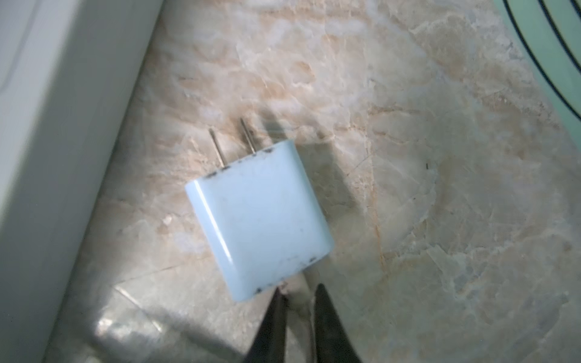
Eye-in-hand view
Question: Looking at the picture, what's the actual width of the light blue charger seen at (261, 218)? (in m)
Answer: About 0.041m

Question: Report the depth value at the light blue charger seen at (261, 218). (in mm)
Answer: About 73mm

